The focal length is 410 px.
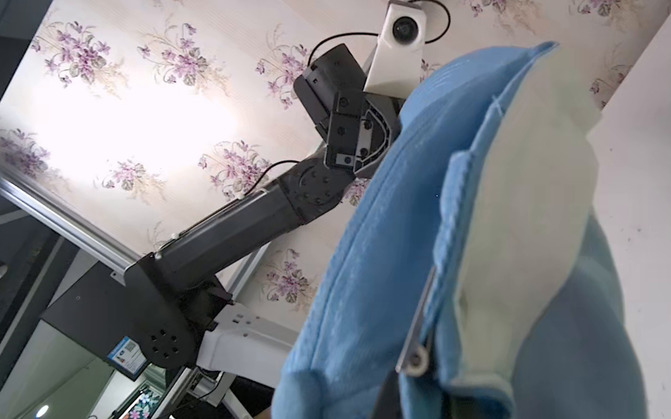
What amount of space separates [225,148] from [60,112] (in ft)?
1.03

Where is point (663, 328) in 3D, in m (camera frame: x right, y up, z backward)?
(0.286, -0.099, -0.322)

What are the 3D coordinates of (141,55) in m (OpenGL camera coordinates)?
(-0.351, 0.273, -0.828)

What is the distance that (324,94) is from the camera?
1.364ft

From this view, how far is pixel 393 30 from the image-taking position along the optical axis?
32.9 centimetres

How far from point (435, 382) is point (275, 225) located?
41.2cm

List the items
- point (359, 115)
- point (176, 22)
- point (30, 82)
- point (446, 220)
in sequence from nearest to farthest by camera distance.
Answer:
point (446, 220) < point (359, 115) < point (176, 22) < point (30, 82)

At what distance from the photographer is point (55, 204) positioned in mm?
932

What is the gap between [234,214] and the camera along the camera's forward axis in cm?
49.9

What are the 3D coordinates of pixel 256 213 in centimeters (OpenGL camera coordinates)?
(-8.2, -0.1, -48.7)

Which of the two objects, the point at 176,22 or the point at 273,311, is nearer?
the point at 176,22

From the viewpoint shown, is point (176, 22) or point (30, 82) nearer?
point (176, 22)

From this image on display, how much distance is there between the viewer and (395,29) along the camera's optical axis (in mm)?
328

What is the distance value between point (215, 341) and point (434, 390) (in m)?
0.50

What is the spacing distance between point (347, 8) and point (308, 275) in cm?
49.6

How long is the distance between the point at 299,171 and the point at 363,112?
0.14 metres

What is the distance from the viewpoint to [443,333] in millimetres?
81

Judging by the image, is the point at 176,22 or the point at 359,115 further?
the point at 176,22

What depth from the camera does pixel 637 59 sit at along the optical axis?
2.141ft

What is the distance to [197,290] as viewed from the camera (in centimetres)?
55.8

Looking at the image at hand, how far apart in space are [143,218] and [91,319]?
250 mm

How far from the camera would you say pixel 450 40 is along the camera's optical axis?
716mm

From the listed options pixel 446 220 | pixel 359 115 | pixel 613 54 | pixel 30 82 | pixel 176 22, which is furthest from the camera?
pixel 30 82
